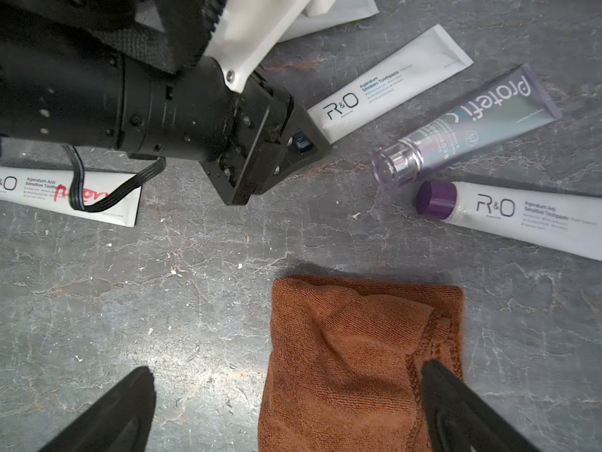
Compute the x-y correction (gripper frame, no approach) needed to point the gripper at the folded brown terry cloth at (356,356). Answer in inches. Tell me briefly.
Shift 2.1 inches to the right and 3.3 inches down.
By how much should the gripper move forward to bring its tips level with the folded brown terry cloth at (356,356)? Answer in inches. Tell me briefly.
Approximately 3.5 inches.
